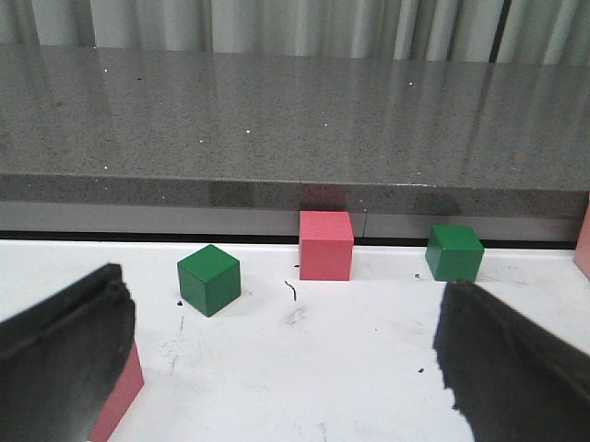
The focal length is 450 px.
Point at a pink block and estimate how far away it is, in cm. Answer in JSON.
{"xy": [326, 238], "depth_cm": 50.1}
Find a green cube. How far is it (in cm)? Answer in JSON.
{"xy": [209, 272], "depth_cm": 46.3}
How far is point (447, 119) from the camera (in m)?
0.74
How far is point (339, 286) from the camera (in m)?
0.52
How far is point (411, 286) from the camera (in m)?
0.53
